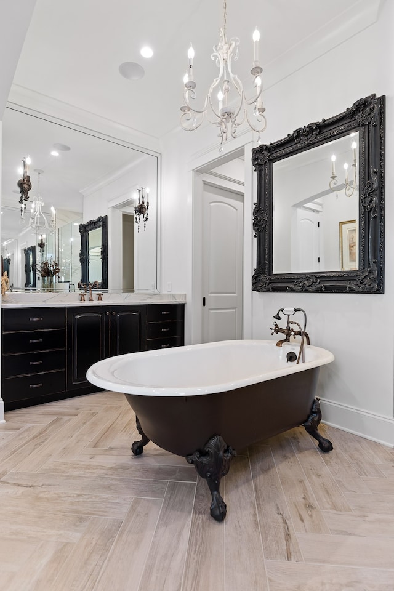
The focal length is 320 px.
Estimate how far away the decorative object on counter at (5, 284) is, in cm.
280.3
